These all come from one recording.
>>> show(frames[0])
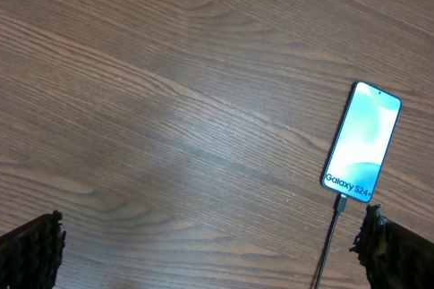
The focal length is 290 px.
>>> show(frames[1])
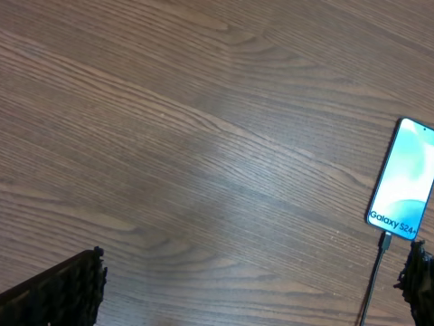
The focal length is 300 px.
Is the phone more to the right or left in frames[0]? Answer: Right.
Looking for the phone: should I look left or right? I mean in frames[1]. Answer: Right.
